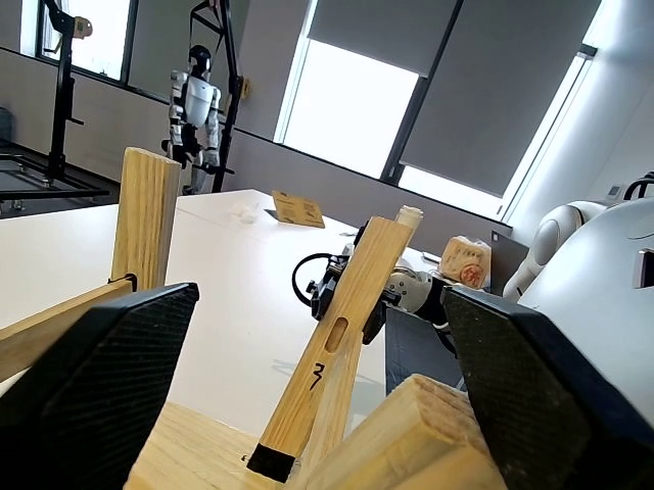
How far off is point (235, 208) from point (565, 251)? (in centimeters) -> About 99.1 cm.
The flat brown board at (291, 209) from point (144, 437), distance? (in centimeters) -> About 109.2 cm.
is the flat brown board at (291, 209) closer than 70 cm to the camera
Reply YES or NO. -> NO.
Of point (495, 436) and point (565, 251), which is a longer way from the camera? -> Point (565, 251).
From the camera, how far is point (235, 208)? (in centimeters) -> About 105.1 cm.
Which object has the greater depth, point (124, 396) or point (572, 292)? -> Point (572, 292).
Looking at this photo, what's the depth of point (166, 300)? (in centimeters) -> About 8.2 cm.
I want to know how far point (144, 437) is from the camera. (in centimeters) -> About 7.3 cm.
